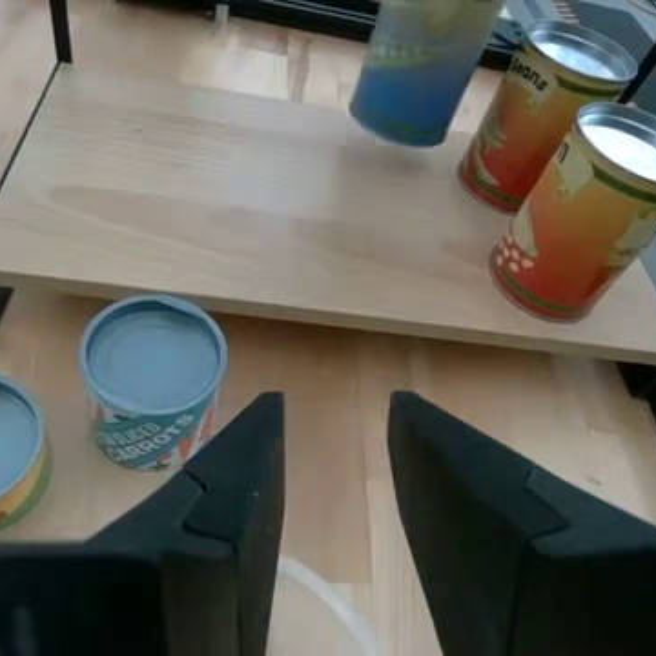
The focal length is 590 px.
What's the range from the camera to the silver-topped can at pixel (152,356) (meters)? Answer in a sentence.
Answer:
From the lens, the silver-topped can at pixel (152,356) is about 0.268 m away.
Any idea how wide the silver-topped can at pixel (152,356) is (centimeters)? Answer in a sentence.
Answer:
Width-wise, the silver-topped can at pixel (152,356) comes in at 5.6 cm.
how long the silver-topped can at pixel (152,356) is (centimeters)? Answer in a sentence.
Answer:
The overall length of the silver-topped can at pixel (152,356) works out to 8.2 cm.
